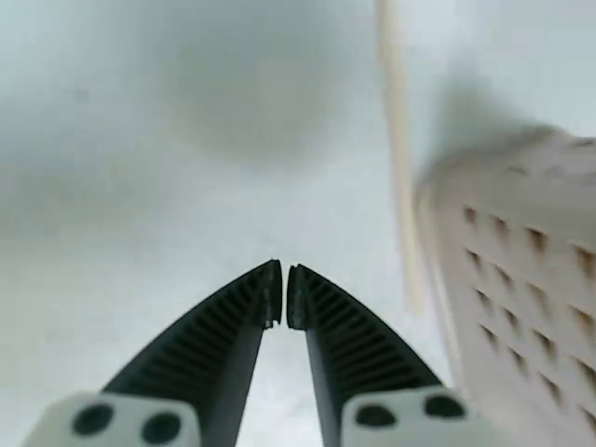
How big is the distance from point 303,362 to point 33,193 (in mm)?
130

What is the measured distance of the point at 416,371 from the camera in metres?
0.089

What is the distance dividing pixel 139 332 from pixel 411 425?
13.2 cm

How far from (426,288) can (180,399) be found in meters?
0.145

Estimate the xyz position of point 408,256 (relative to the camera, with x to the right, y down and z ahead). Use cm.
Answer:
(5.3, 1.8, 19.3)

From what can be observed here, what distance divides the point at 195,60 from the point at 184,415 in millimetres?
129

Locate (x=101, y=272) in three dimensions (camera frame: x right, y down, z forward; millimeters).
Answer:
(-75, 22, 167)

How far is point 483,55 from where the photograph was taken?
0.182m

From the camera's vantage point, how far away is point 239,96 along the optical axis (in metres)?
0.166

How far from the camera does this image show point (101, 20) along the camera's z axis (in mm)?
151

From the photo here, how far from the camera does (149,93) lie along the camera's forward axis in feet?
0.522

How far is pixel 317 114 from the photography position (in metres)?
0.174

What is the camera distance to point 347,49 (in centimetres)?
17.4

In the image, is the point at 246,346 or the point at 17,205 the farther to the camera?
the point at 17,205

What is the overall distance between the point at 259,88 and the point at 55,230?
0.312ft

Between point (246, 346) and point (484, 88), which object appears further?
point (484, 88)

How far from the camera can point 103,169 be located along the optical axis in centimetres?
16.0

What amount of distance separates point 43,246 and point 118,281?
30 millimetres

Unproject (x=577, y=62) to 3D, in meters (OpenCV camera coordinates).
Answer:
(0.129, -0.070, 0.191)

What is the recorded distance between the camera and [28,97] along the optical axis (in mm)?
151
